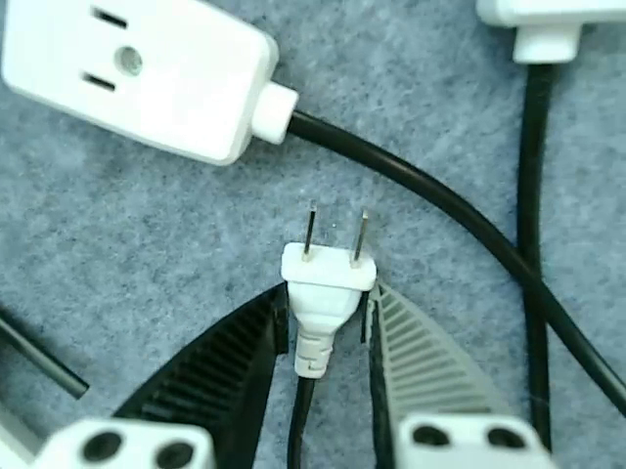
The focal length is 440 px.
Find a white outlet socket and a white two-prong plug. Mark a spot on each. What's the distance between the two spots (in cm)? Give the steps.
White outlet socket: at (137, 63), depth ≈ 8.7 cm
White two-prong plug: at (329, 274), depth ≈ 11.2 cm
Difference across the image ≈ 5.8 cm
Depth difference = 11.2 − 8.7 = 2.5 cm
Total distance = √(difference across the image² + depth difference²) = √(5.8² + 2.5²) = 6.3 cm
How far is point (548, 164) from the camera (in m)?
0.11
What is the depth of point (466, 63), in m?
0.10
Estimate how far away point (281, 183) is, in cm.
11.3
